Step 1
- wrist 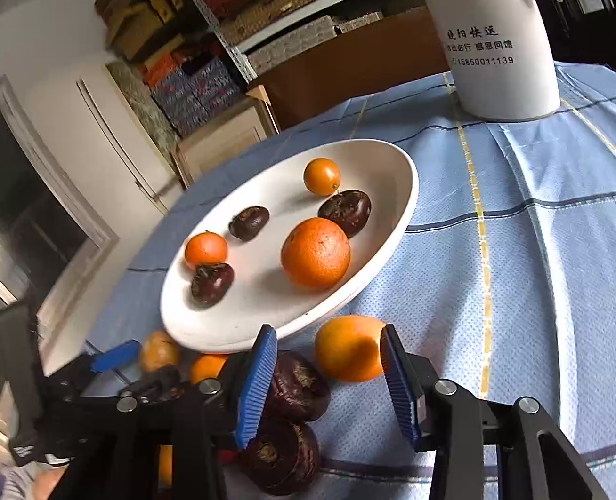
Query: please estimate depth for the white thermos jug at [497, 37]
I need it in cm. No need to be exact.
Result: 18
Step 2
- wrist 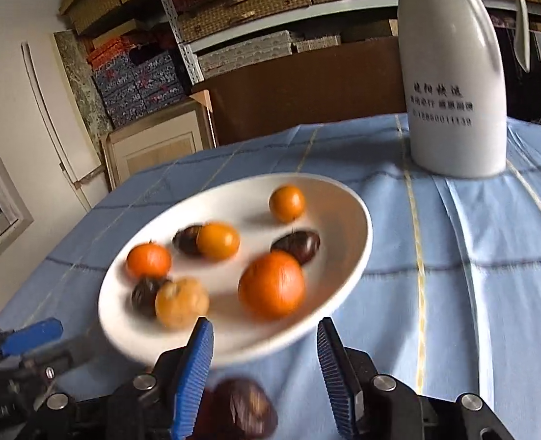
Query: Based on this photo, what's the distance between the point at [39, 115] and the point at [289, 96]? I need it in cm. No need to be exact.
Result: 115
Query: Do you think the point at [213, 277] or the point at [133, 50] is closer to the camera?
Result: point at [213, 277]
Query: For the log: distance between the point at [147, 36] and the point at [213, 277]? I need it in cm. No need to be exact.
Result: 167
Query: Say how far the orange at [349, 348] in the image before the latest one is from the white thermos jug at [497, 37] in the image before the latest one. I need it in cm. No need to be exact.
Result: 31
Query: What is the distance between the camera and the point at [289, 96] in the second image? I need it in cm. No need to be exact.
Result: 110
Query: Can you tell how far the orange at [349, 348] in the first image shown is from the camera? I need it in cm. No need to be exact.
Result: 13
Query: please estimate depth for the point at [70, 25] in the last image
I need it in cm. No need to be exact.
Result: 111
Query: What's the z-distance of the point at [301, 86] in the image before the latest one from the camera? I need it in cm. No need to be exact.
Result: 105
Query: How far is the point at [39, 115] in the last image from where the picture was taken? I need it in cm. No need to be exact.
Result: 105
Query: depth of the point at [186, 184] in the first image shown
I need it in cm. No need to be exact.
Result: 145
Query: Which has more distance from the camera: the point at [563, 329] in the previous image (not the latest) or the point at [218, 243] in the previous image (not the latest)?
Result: point at [218, 243] in the previous image (not the latest)
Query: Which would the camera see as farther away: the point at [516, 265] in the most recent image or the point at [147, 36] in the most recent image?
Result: point at [147, 36] in the most recent image
